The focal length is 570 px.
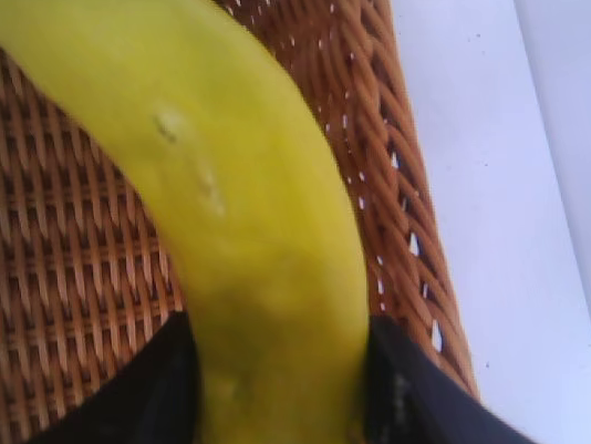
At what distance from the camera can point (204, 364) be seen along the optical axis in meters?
0.099

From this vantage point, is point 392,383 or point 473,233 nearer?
point 392,383

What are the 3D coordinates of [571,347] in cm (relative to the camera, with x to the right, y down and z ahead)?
(13.2, 6.0, 28.0)

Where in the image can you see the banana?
[245, 241]

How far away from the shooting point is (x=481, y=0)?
277 mm

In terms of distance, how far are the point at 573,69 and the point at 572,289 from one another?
0.113 meters

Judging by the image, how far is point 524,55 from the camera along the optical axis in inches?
11.30

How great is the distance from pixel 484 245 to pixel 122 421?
22.0 cm

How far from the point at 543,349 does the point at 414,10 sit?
0.551ft

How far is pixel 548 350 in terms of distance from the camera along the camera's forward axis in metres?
0.274

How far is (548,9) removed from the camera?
0.965 ft

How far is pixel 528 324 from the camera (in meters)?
0.271

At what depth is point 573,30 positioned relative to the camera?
0.985ft

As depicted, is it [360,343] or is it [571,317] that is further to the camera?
[571,317]

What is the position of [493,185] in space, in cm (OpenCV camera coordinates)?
(9.3, -1.7, 27.2)

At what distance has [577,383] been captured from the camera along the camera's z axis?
276 millimetres
